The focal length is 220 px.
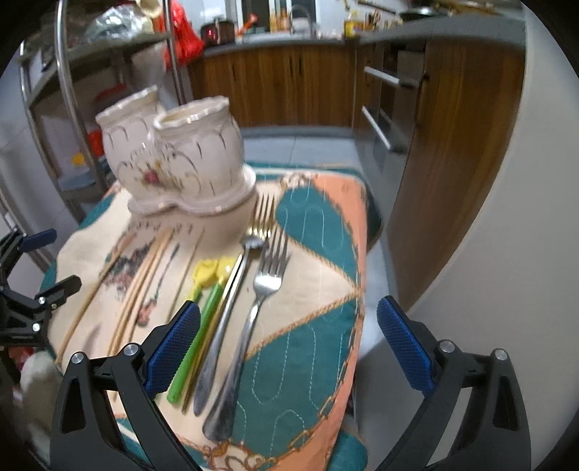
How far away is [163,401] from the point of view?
11.2cm

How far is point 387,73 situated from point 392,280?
74.5 cm

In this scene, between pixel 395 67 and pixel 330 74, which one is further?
pixel 330 74

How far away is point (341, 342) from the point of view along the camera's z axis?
14.6cm

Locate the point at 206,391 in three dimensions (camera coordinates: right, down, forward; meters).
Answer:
(-0.058, 0.105, 0.121)

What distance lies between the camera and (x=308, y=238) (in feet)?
0.70

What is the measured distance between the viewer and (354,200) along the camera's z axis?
0.25 m

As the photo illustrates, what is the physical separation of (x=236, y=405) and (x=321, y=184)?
9.69 inches

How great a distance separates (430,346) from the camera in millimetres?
65

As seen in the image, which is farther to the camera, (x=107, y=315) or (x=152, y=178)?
(x=152, y=178)

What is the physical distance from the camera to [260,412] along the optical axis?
0.370 feet

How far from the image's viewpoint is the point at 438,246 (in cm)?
38.3

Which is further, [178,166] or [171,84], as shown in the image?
[171,84]

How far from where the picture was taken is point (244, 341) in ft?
0.49

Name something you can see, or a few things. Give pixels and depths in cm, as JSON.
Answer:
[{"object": "oven", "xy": [391, 120], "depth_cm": 63.8}, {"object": "white ceramic two-pot utensil holder", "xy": [174, 159], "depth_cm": 17.5}]

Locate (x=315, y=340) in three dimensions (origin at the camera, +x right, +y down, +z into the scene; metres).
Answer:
(0.018, 0.072, 0.146)

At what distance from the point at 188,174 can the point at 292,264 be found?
4.99 inches

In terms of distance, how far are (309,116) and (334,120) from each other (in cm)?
18.5
